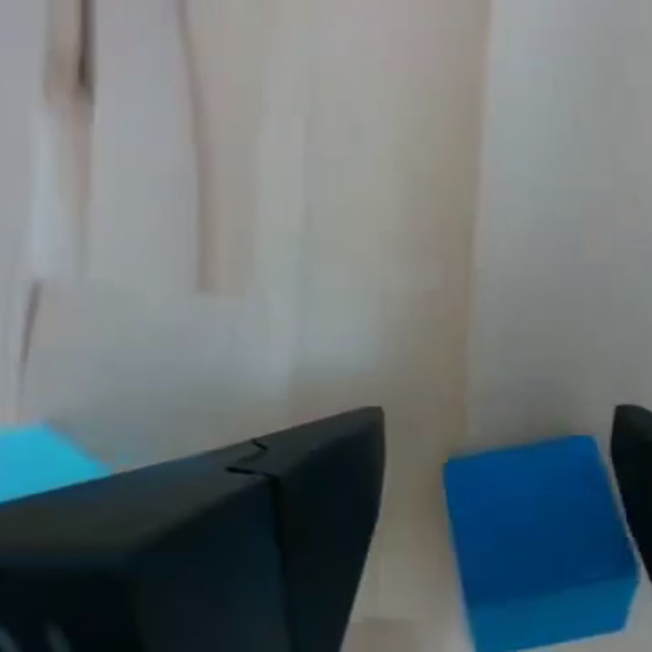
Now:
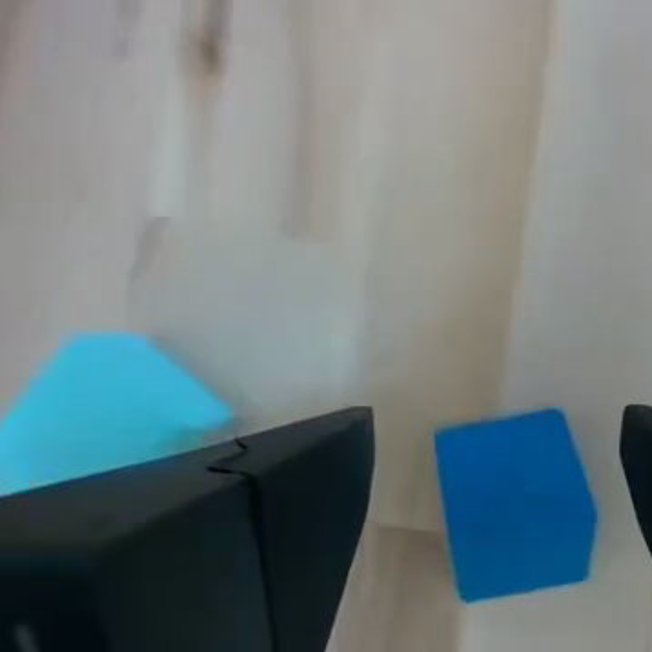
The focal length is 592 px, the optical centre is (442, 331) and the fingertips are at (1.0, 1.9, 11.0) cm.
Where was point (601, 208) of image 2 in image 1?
[565, 217]
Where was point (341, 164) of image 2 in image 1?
[250, 194]
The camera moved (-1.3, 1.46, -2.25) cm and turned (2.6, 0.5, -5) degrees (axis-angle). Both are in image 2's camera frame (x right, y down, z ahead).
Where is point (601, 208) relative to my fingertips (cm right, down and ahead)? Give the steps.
Same point in image 1: (565, 217)
Lens distortion: small
Corrected for the turn = (565, 217) rotated by (-2.6, -0.5, 5) degrees = (567, 256)
Parallax in y = 256 - 208 = 48 px
Pixels from centre = 256 - 331 = -75 px
Depth = (focal length × move down - pixels from centre × move ahead) / parallax = (592 × 1.46 - (-75) × (-2.25)) / 48 = (864.32 - 168.75) / 48 = 695.57 / 48 = 14.5 cm
Right of the camera = (x - centre x) × depth / focal length = (601 - 442) × 14.5 / 592 = 3.9 cm
Down from the camera = (y - centre y) × depth / focal length = (208 - 331) × 14.5 / 592 = -3.0 cm
From the fingertips = (right, down, depth) - fingertips = (3.9, -3.0, 14.5) - (1.0, 1.9, 11.0) = (2.9, -4.9, 3.5) cm
Is that point where the fingertips would close? no
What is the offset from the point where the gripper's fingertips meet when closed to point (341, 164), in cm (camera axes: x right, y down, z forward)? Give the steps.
Same point in image 1: (250, 194)
Lens distortion: small
Corrected for the turn = (250, 194) rotated by (-2.6, -0.5, 5) degrees = (258, 205)
Parallax in x = 258 - 341 = -83 px
Pixels from centre = 258 - 442 = -184 px
Depth = (focal length × move right - pixels from centre × move ahead) / parallax = (592 × (-1.3) - (-184) × (-2.25)) / (-83) = (-769.6 - 414) / (-83) = -1183.6 / (-83) = 14.3 cm
Right of the camera = (x - centre x) × depth / focal length = (341 - 442) × 14.3 / 592 = -2.4 cm
Down from the camera = (y - centre y) × depth / focal length = (164 - 331) × 14.3 / 592 = -4.0 cm
From the fingertips = (right, down, depth) - fingertips = (-2.4, -4.0, 14.3) - (1.0, 1.9, 11.0) = (-3.4, -5.9, 3.3) cm
Is that point where the fingertips would close? no
